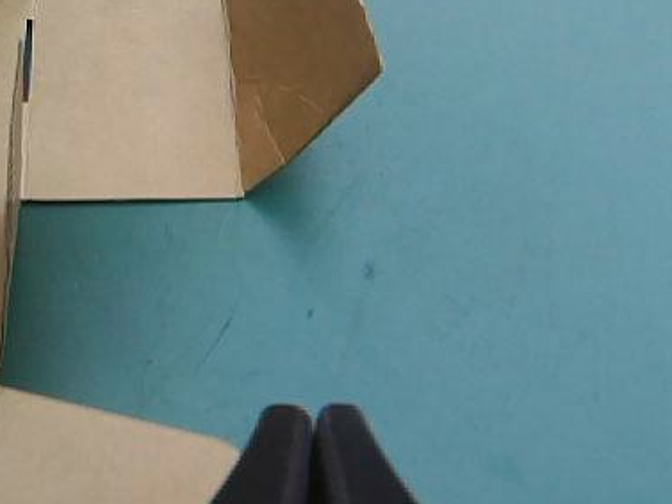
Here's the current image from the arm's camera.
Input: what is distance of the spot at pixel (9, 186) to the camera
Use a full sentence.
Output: Along the camera's viewing axis, the spot at pixel (9, 186) is 15.6 inches out.
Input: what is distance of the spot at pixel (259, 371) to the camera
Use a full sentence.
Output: Along the camera's viewing axis, the spot at pixel (259, 371) is 14.5 inches out.
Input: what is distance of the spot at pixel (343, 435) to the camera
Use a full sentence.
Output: Along the camera's viewing axis, the spot at pixel (343, 435) is 4.3 inches out.
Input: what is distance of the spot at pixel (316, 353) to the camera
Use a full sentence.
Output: Along the camera's viewing axis, the spot at pixel (316, 353) is 14.8 inches out.
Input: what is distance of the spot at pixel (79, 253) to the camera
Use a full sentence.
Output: Along the camera's viewing axis, the spot at pixel (79, 253) is 15.2 inches out.
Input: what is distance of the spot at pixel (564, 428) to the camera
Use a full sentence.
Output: Along the camera's viewing axis, the spot at pixel (564, 428) is 14.8 inches out.
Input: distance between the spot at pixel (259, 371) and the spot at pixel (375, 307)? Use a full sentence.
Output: The Euclidean distance from the spot at pixel (259, 371) to the spot at pixel (375, 307) measures 2.4 inches.
